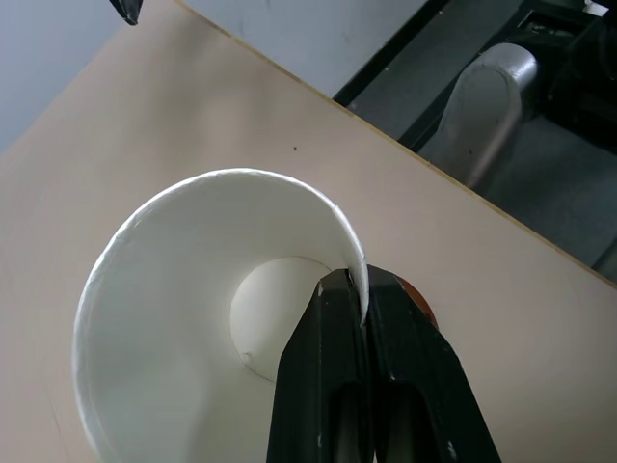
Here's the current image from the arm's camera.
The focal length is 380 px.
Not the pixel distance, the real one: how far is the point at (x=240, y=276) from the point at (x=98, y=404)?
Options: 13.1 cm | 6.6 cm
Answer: 6.6 cm
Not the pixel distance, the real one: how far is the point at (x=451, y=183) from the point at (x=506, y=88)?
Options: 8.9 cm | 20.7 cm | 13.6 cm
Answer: 20.7 cm
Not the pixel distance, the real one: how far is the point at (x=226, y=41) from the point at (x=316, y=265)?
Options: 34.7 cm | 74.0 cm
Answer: 34.7 cm
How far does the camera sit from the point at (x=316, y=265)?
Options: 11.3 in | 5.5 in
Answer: 5.5 in
